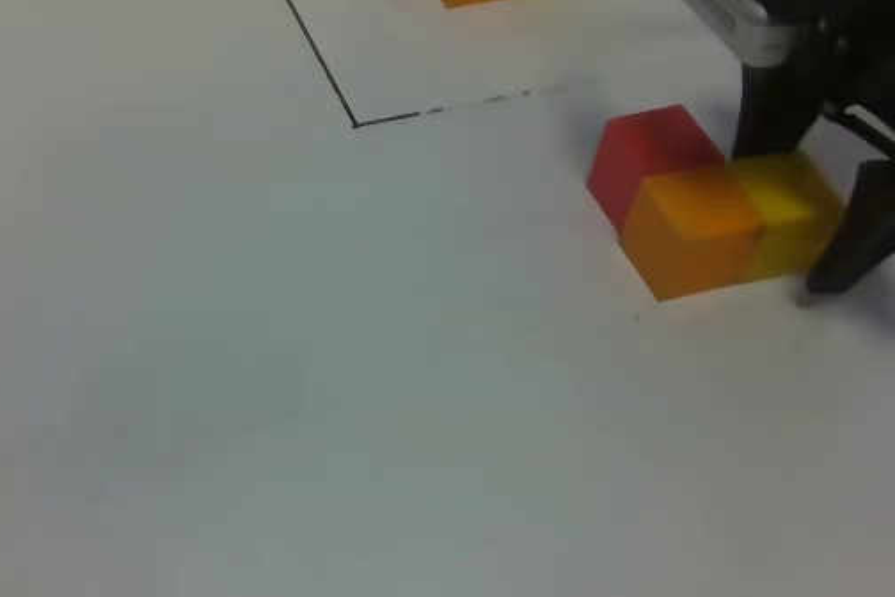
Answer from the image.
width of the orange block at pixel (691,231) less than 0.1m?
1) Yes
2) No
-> 1
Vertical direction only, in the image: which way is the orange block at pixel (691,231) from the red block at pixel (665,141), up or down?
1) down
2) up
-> 1
